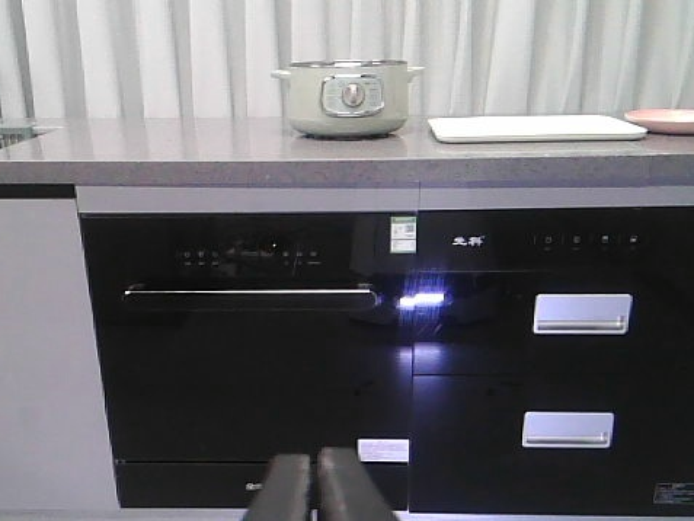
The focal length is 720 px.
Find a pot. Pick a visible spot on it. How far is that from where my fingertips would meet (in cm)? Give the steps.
Where the fingertips would meet: pixel (310, 498), depth ~ 12.0 cm
Pot: pixel (336, 98), depth ~ 133.7 cm
Forward = object depth - fingertip depth = 133.7 - 12.0 = 121.7 cm
Right of the fingertips ~ 5.2 cm
Down from the fingertips ~ -44.0 cm
Total distance = sqrt(forward**2 + right**2 + down**2) = sqrt(121.7**2 + 5.2**2 + (-44.0)**2) = 129.5 cm
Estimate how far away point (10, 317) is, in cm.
131.6
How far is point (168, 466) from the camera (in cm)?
143.1
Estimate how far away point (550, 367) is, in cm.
132.7
